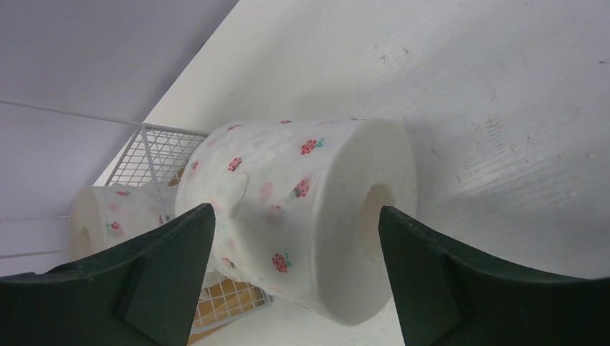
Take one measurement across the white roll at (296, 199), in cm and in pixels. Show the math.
True span ≈ 8.4 cm
Edge pixels: (269, 292), (320, 121)
Apparent span = √((320 − 269)² + (292 − 121)²) = 178 px
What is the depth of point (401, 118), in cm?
21.5
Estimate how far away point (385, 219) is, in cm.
13.8
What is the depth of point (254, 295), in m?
0.293
